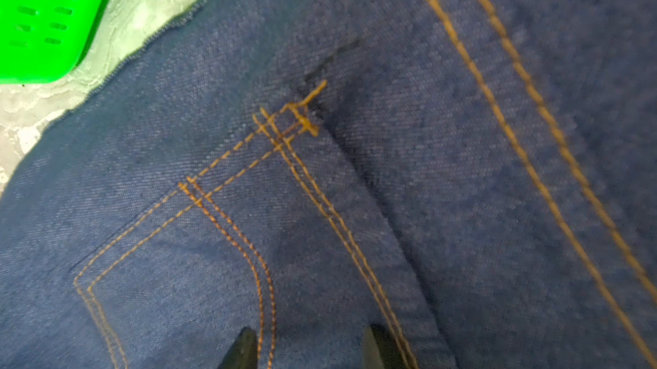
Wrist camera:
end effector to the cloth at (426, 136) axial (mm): 9
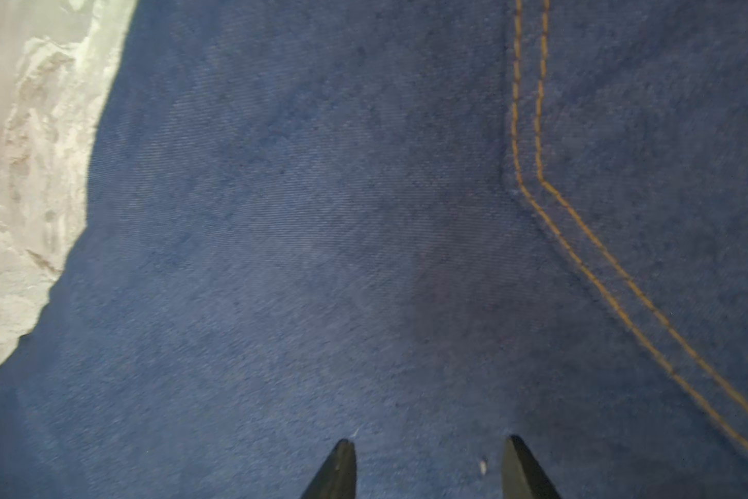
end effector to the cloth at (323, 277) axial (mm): 63
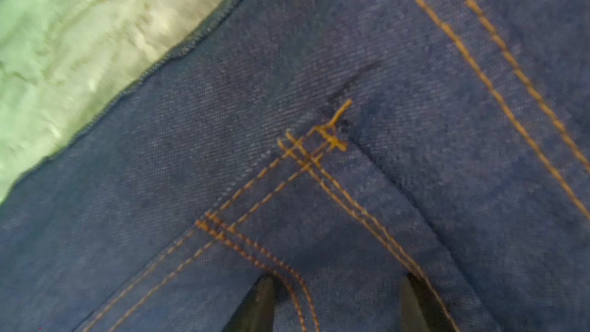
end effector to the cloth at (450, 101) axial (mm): 15
